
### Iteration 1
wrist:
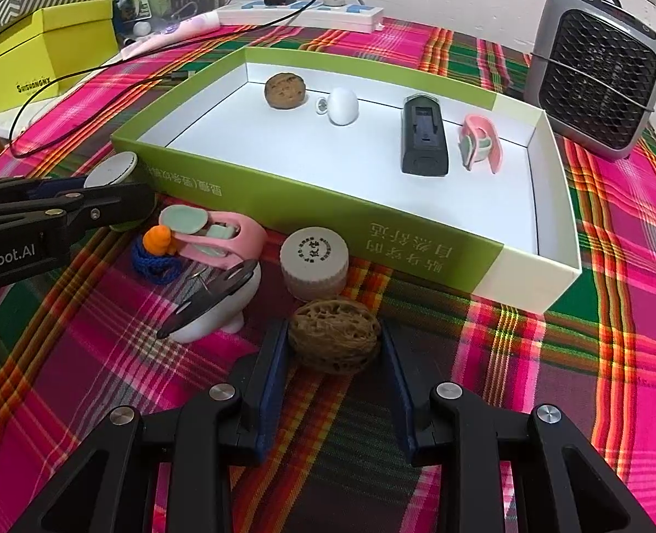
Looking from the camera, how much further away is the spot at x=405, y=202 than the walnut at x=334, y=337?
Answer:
About 0.066 m
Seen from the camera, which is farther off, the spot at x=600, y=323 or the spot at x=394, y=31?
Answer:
The spot at x=394, y=31

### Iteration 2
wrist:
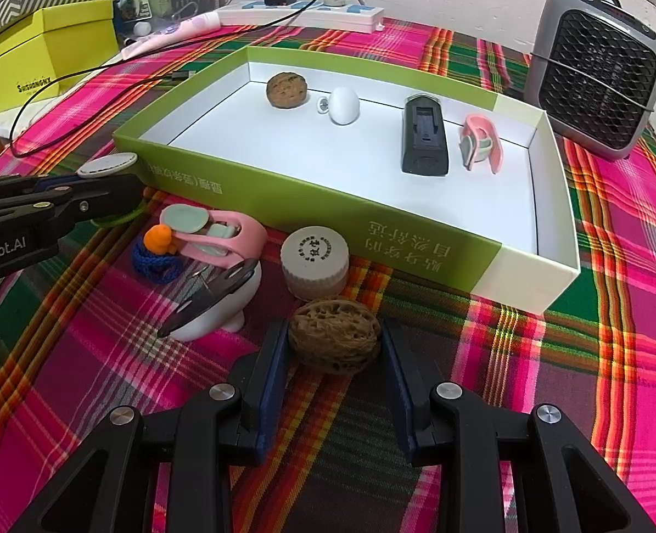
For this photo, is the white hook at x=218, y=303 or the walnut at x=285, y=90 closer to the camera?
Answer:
The white hook

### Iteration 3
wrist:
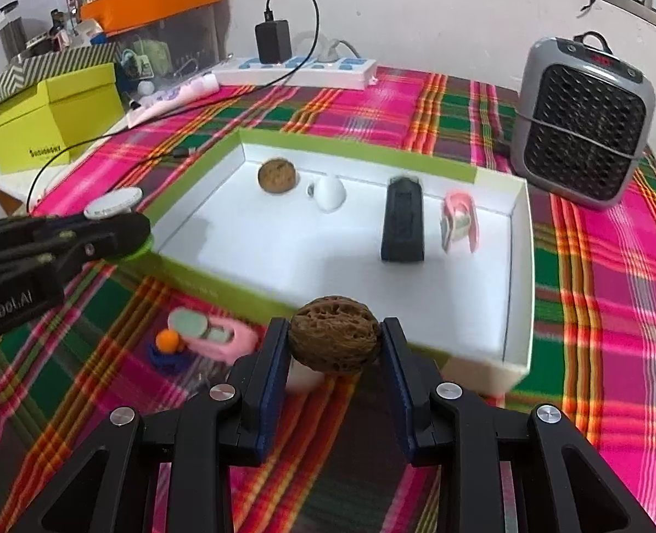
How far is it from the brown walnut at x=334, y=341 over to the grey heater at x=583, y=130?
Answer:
About 0.240 m
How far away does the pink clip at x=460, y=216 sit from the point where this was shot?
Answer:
About 0.208 m
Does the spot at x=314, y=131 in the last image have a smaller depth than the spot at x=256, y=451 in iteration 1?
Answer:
No
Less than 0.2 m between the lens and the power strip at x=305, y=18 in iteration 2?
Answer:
No
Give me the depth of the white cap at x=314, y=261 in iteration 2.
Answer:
About 0.127 m
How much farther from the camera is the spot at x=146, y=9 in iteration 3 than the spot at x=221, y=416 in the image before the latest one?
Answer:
0.287 m
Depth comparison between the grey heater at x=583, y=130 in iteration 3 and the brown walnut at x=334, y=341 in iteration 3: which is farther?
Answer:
The grey heater
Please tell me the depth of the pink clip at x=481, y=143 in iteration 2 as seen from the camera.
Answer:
About 0.186 m
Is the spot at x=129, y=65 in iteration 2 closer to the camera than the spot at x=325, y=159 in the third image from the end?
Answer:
No
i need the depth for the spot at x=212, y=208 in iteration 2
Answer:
About 0.164 m
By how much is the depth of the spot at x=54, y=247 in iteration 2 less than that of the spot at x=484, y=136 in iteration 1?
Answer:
0.102 m
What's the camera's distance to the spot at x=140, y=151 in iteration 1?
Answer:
About 0.149 m
